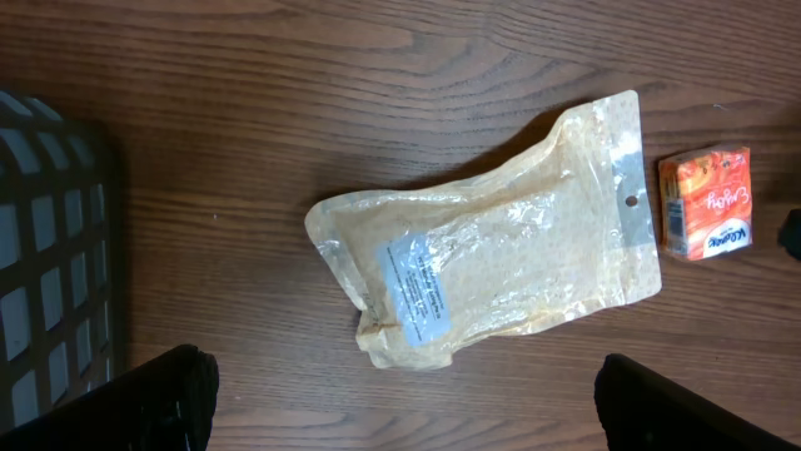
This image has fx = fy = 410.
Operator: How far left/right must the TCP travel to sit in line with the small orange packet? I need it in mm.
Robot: 212 right
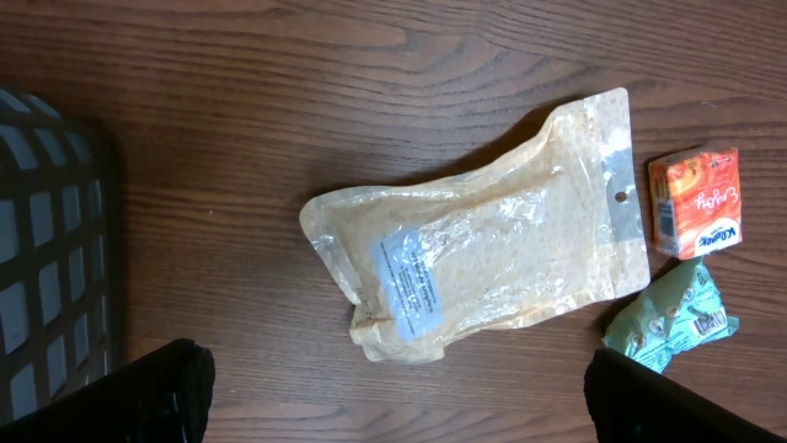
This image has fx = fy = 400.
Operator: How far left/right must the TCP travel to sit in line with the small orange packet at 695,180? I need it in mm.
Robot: 213 right
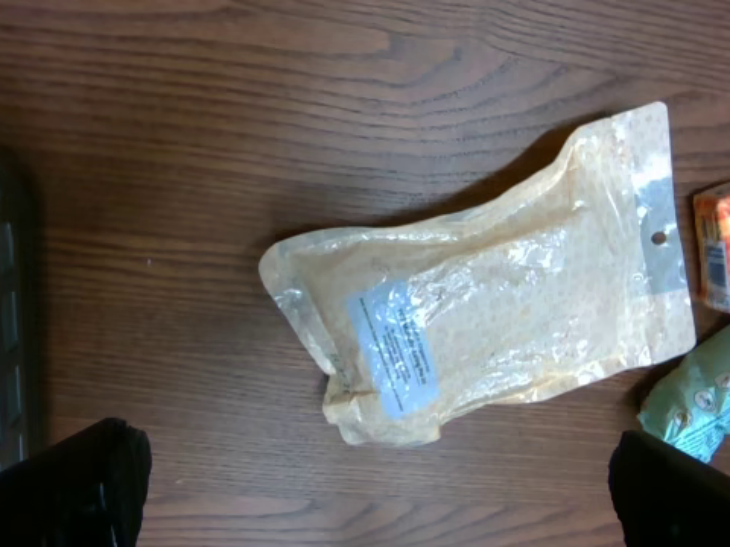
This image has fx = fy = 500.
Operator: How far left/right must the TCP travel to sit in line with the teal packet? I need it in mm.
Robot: 214 right
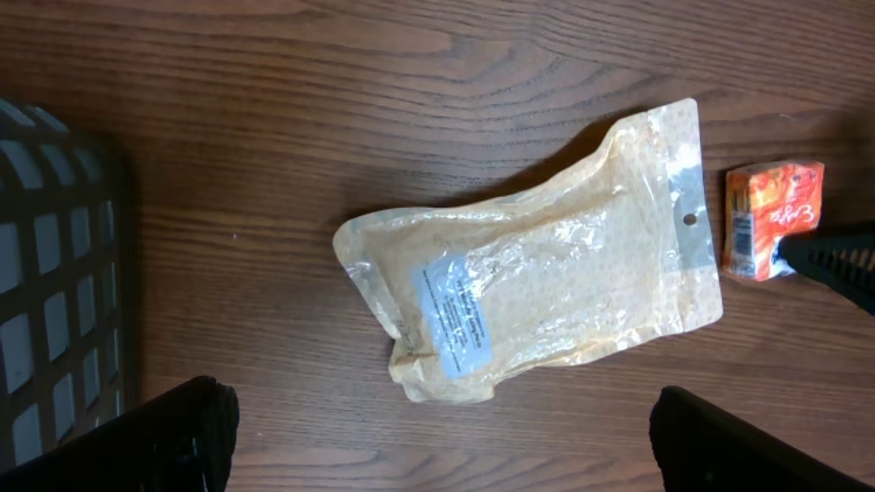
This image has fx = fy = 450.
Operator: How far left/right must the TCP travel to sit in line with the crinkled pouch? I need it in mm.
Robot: 64 right
